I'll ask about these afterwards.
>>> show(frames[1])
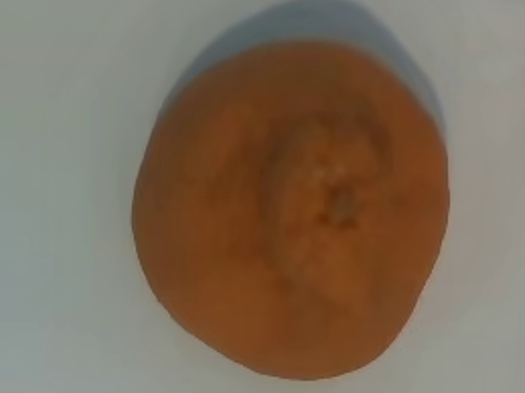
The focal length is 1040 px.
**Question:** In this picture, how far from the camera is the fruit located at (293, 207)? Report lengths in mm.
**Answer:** 282

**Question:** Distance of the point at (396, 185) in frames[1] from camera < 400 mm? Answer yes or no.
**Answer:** Yes.

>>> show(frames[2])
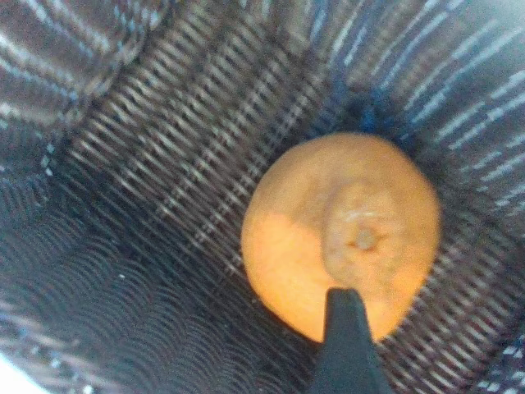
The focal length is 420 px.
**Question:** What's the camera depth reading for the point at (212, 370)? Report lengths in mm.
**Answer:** 195

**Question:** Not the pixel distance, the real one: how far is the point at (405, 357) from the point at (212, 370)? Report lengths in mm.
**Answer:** 100

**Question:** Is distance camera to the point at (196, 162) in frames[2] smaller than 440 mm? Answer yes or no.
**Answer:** Yes.

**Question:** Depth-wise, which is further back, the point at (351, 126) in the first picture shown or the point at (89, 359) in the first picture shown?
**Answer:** point at (89, 359) in the first picture shown

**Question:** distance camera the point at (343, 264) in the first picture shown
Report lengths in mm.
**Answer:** 286

